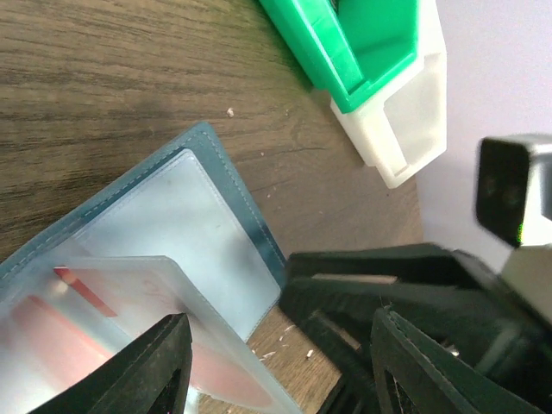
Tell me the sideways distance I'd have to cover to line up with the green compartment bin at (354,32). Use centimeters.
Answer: right 6.4 centimeters
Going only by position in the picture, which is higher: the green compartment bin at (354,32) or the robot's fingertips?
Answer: the green compartment bin at (354,32)
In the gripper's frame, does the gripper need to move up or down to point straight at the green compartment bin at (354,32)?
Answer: up
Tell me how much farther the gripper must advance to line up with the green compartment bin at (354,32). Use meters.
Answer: approx. 0.260 meters
